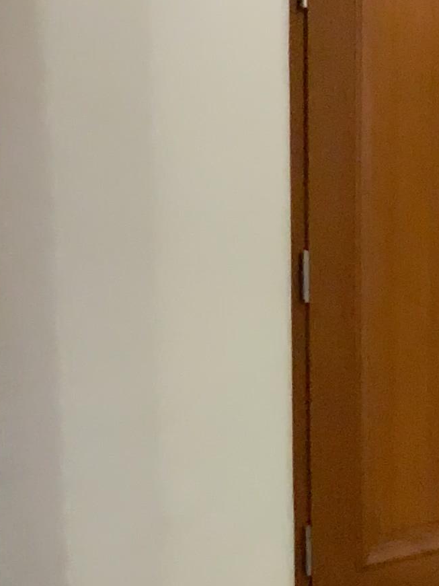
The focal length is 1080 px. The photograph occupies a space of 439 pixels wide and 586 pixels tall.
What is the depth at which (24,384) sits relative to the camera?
2566 millimetres

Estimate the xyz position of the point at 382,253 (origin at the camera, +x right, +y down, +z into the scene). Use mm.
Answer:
(519, -124, 3458)

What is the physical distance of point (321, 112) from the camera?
10.8ft

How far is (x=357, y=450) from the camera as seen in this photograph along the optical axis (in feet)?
11.4

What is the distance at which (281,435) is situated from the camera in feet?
9.63

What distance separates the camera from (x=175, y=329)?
9.03 feet

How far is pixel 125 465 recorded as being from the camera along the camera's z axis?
272 centimetres

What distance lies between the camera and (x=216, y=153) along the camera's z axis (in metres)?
2.76

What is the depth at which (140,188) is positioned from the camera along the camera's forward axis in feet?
8.76

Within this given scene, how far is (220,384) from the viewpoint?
9.28ft
